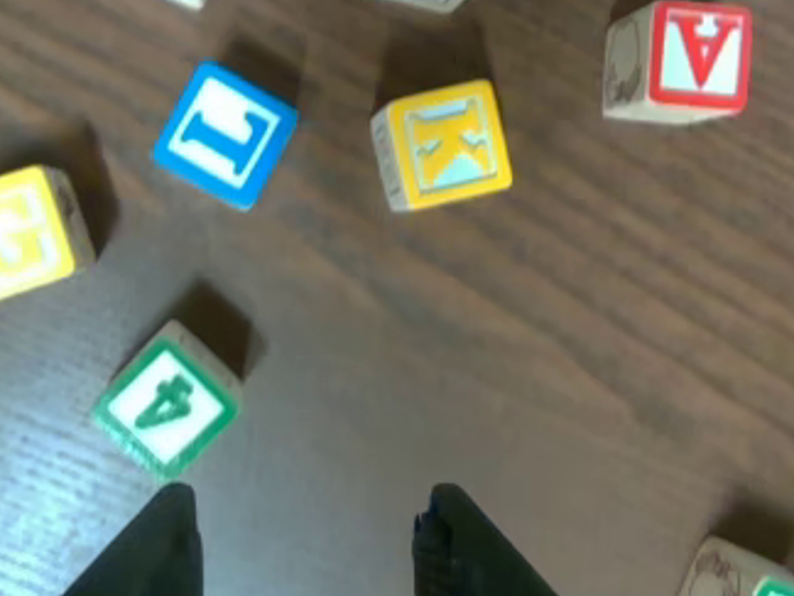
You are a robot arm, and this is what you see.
Which side border of the image, left or right, has less space between it and the yellow-topped cube @ (11, 221)?
left
Someone told to hand over the right one of the blue cube @ (229, 128) and the yellow-topped cube @ (11, 221), as seen in this photo, gives the blue cube @ (229, 128). Was that wrong?
no
Because of the green-topped cube @ (167, 405), which side of the frame is the safe lane, right or left?
right
